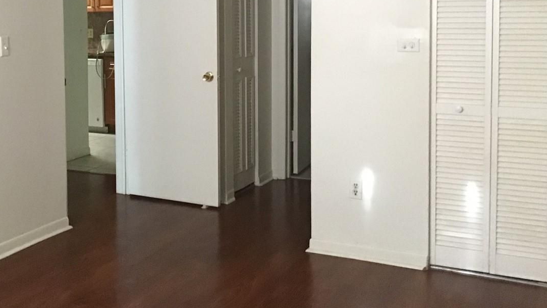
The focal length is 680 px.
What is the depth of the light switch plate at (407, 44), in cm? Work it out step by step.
Edge pixels: (397, 45), (419, 45)
True size ≈ 11.9 cm
Apparent size = 419 - 397 = 22 px
Depth = focal length × true size / apparent size = 680 × 11.9 / 22 = 367.8 cm
